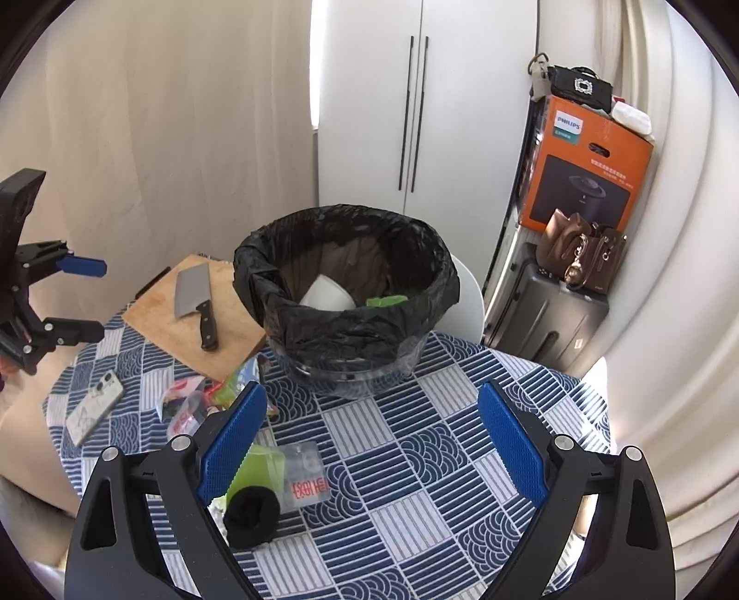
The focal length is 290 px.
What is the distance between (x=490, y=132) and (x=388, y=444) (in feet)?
3.995

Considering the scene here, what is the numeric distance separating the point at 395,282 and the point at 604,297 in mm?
830

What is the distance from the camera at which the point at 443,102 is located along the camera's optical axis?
95.4 centimetres

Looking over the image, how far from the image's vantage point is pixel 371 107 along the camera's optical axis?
108.1 centimetres

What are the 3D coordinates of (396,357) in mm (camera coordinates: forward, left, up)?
(306, -31, -56)

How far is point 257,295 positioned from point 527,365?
0.430 metres

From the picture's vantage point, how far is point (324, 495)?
240mm

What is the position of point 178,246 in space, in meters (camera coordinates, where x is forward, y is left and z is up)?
(0.777, 0.630, 0.201)

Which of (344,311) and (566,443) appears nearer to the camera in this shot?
(566,443)

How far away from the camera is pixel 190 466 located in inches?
2.37

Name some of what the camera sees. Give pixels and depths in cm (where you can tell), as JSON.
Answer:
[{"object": "white cup", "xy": [325, 295], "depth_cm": 42.7}, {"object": "phone", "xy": [94, 413]}, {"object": "white chair", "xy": [469, 300], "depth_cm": 50.7}]

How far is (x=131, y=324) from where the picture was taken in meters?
0.439

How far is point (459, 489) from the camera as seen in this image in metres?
0.284

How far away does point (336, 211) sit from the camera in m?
0.411

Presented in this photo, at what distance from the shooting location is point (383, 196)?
53.85 inches

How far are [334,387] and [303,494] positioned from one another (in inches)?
5.52

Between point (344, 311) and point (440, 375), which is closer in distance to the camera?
point (344, 311)

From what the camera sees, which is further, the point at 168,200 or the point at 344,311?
the point at 168,200
